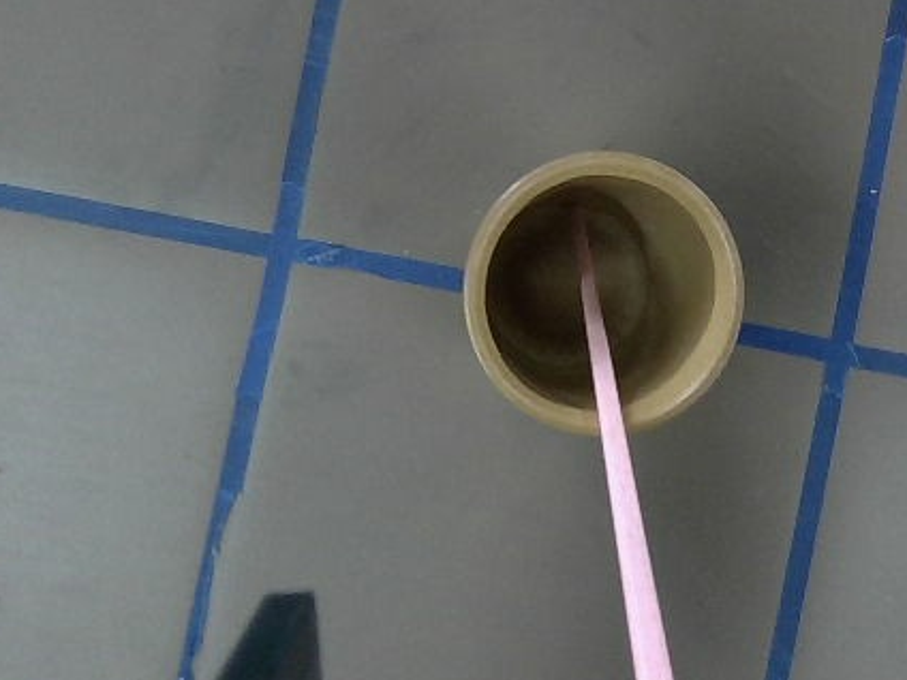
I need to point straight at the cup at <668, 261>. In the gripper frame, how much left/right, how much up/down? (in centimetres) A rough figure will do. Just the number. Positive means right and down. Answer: (3, -3)
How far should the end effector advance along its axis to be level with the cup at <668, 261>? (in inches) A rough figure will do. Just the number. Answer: 8
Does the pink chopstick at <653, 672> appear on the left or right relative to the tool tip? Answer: right
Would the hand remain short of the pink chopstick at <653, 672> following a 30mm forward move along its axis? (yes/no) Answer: Yes
